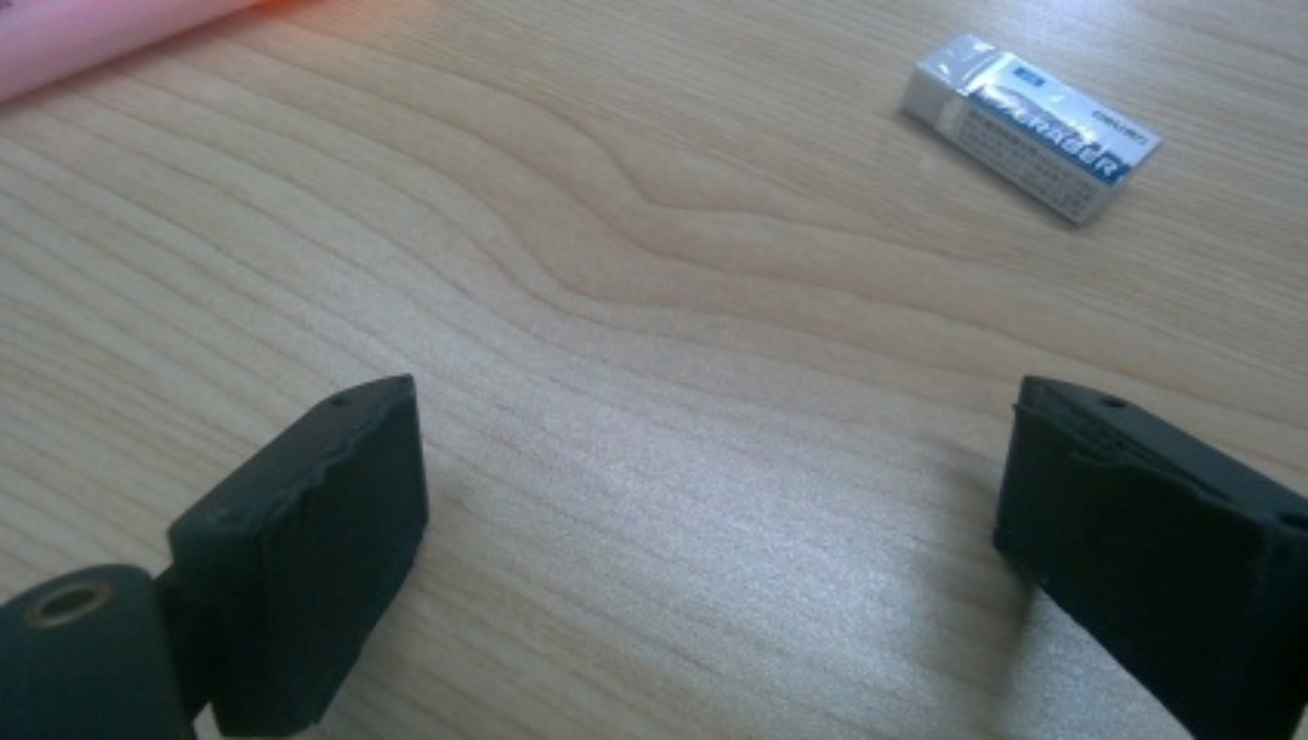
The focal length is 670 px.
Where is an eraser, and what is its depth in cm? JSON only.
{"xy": [1031, 127], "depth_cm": 12.2}
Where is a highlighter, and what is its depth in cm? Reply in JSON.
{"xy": [106, 38], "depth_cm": 14.1}
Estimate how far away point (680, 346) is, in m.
0.114
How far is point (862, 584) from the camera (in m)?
0.095
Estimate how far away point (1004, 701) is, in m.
0.088
